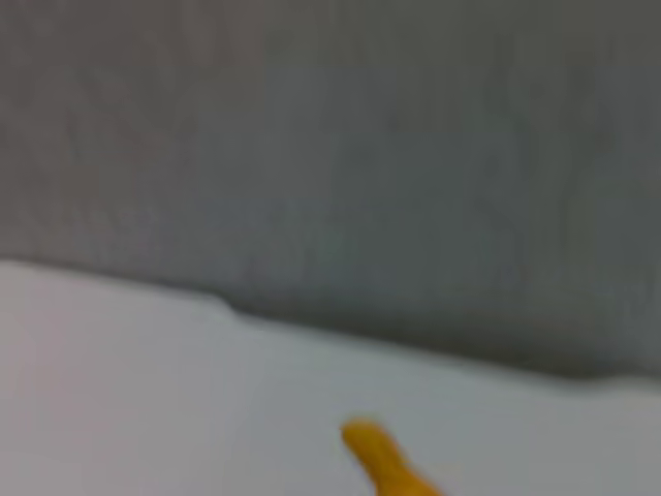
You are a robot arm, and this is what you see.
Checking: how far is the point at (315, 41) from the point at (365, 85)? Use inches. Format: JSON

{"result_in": 2.2}

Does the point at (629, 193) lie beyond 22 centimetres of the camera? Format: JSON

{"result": true}

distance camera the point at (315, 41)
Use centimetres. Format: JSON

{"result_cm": 52.4}

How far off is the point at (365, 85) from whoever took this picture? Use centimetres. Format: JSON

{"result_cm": 52.1}

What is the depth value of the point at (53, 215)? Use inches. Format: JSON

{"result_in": 29.0}

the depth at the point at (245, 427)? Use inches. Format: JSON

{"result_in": 19.6}

